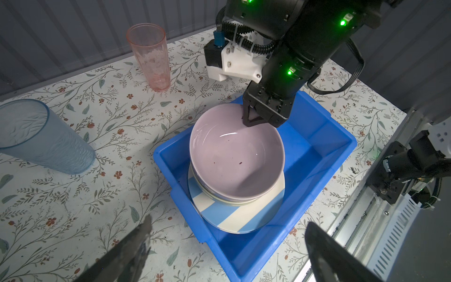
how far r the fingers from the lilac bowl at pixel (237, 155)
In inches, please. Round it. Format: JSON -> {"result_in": 8}
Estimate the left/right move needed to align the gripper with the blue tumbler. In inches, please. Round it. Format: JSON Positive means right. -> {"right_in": -11}
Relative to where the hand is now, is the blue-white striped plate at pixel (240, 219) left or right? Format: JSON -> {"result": "right"}
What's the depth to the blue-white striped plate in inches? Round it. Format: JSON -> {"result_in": 12}
